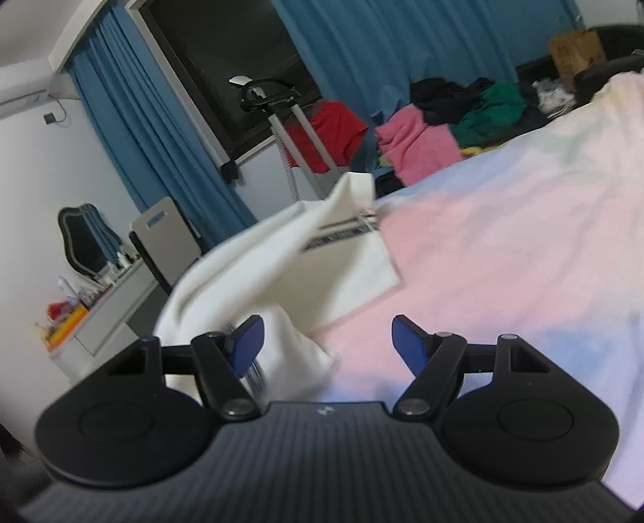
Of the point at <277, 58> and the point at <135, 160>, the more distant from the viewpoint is the point at <135, 160>.
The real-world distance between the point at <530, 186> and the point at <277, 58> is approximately 1.66 meters.
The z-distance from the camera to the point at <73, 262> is 1.36 meters.
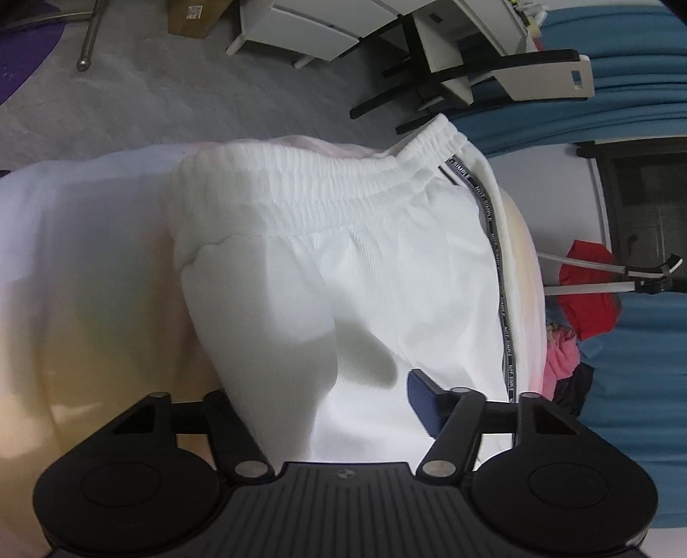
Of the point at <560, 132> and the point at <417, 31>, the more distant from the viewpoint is the point at <560, 132>.
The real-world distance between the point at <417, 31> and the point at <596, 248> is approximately 1.18 meters.
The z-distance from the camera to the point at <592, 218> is 1.29 meters.
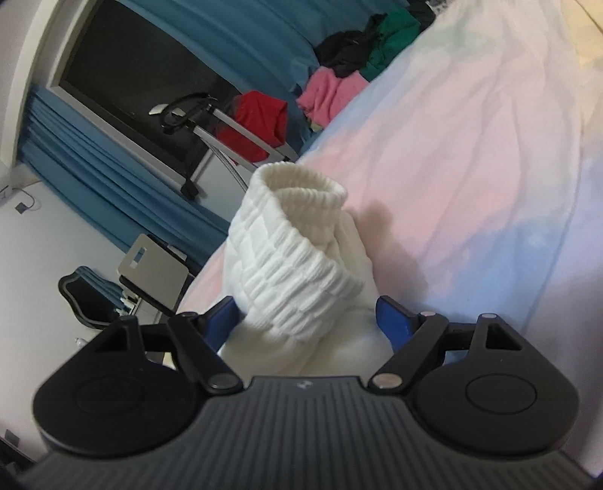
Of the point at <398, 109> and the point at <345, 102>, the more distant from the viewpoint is the point at <345, 102>.
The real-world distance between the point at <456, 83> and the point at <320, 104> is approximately 1.00 meters.
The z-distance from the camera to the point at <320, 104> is 1.16 meters.
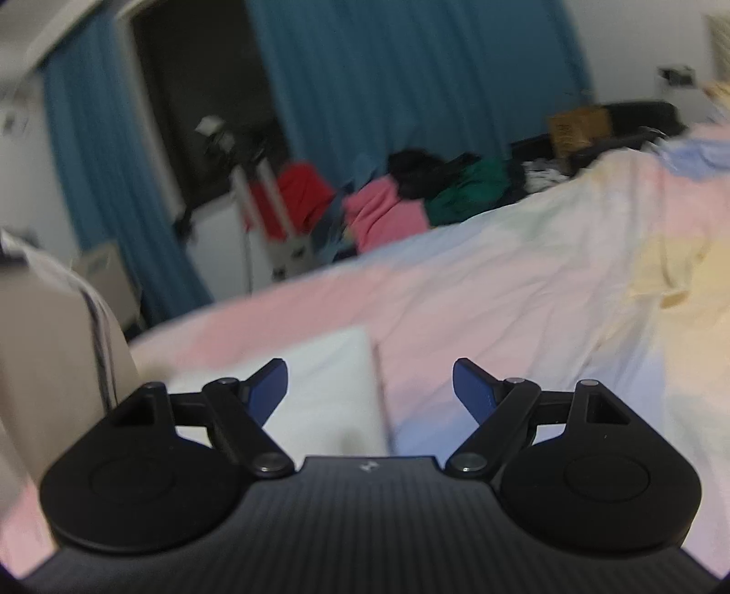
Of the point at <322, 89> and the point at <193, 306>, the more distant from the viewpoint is the point at <193, 306>.
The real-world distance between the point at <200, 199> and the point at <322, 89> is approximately 0.94 meters.
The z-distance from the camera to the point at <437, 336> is 0.35 meters.
